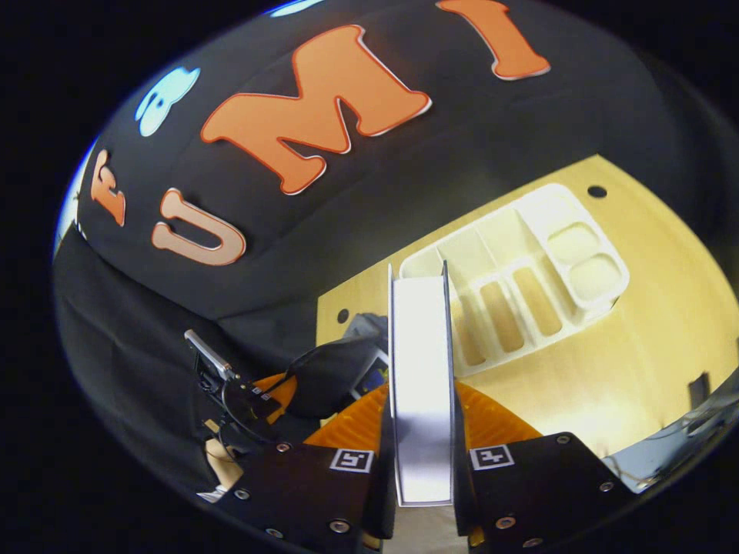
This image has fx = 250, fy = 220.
Prompt: What's the distance to the schoolbag at (335, 369) from the camera position? Tell me briefly.
Response: 17.7 in or so.

Prompt: How do the spot at pixel (205, 304) and the spot at pixel (516, 328) compare, which is closer to the camera? Tell me briefly.
Response: It's the spot at pixel (516, 328).

Prompt: what is distance of the empty bookshelf at (527, 269) to the camera
Tell me briefly.
Response: Around 18.2 in.

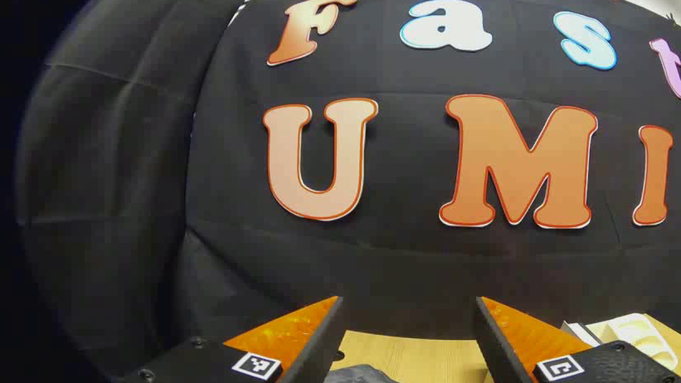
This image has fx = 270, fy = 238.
Prompt: What's the distance to the spot at pixel (311, 238) from the camera position? Tell me briefly.
Response: 25.6 in or so.

Prompt: How do the spot at pixel (559, 318) and the spot at pixel (279, 345) compare, which is closer to the camera? Tell me briefly.
Response: It's the spot at pixel (279, 345).

Prompt: what is distance of the spot at pixel (410, 79) to the camera
Tell me briefly.
Response: Around 19.8 in.

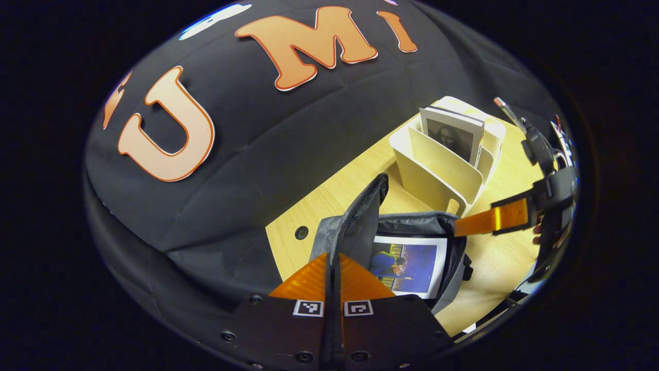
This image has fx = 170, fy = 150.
Prompt: What's the distance to the spot at pixel (462, 158) from the camera position? Tell me briefly.
Response: 10.8 in or so.

Prompt: How do the spot at pixel (233, 225) and the spot at pixel (239, 149) compare, which is closer to the camera? Tell me briefly.
Response: It's the spot at pixel (239, 149).

Prompt: what is distance of the spot at pixel (466, 203) to the camera
Tell me briefly.
Response: Around 9.3 in.

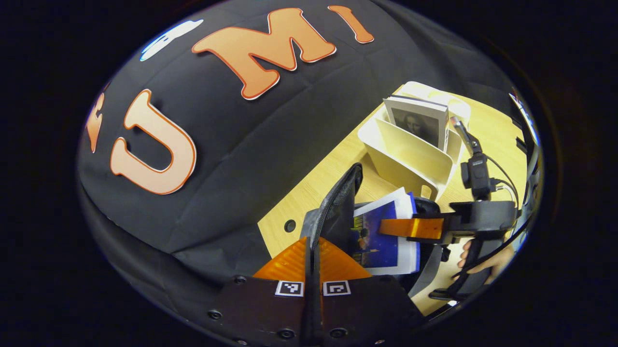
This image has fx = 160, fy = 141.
Prompt: What's the distance to the wooden table at (313, 190) from the camera position? Tell me briefly.
Response: 23.8 in or so.

Prompt: How do the spot at pixel (383, 189) and the schoolbag at (337, 212) compare, which is closer to the camera? Tell me briefly.
Response: It's the schoolbag at (337, 212).

Prompt: what is distance of the spot at pixel (226, 70) to the camera
Tell me briefly.
Response: Around 9.9 in.

